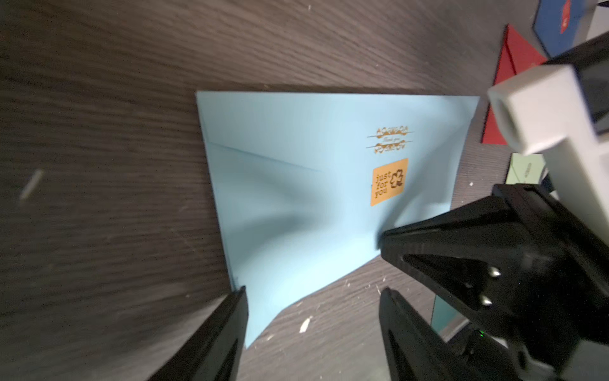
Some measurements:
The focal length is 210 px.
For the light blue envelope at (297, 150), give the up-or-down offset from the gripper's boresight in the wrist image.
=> 55 mm up
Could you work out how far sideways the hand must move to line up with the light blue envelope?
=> 6 mm to the left
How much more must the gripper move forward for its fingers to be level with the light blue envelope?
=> 38 mm
